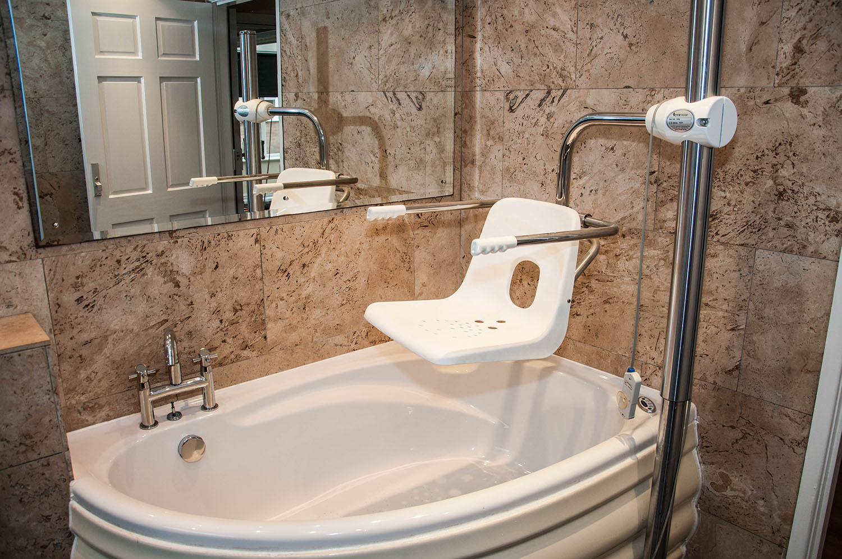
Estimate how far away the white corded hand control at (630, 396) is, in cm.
151.1
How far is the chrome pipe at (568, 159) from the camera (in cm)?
177.4
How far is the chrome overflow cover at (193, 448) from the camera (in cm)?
163.9
